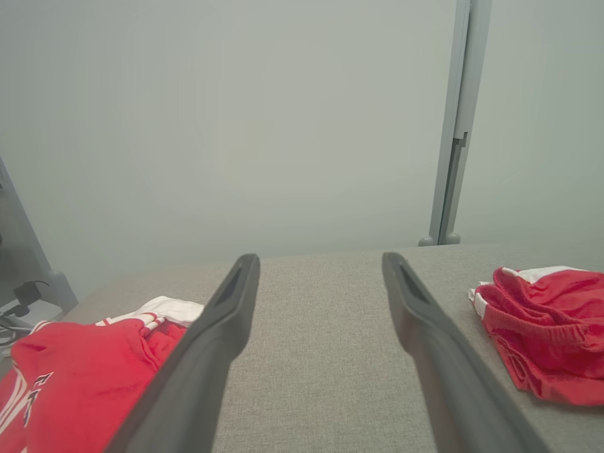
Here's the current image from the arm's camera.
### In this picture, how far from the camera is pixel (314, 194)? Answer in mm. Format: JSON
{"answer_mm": 756}

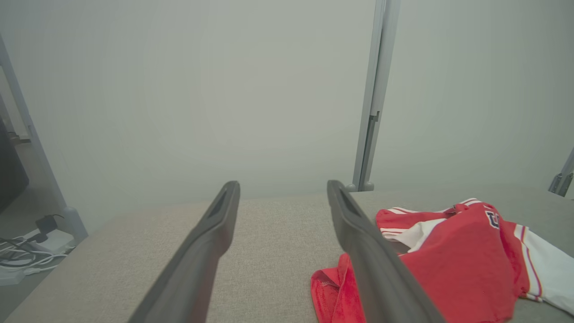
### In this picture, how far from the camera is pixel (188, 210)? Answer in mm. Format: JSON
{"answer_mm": 458}

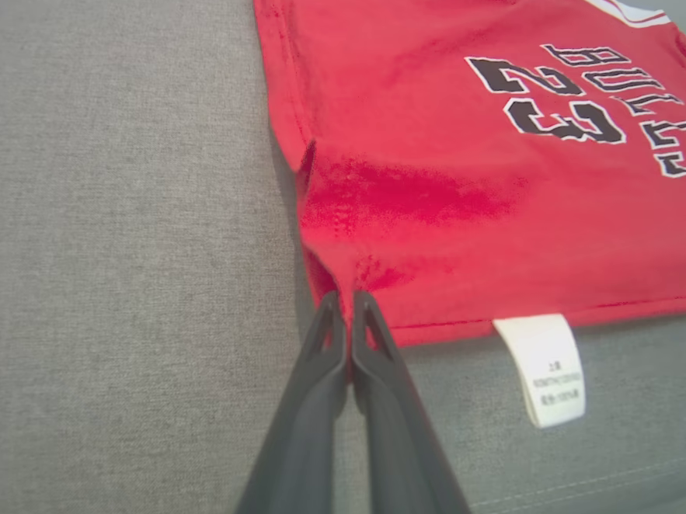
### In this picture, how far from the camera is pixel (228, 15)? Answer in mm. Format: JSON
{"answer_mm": 254}

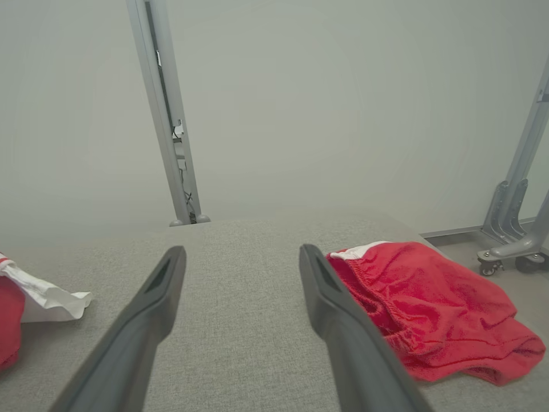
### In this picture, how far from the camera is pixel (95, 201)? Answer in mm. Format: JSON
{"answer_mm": 703}

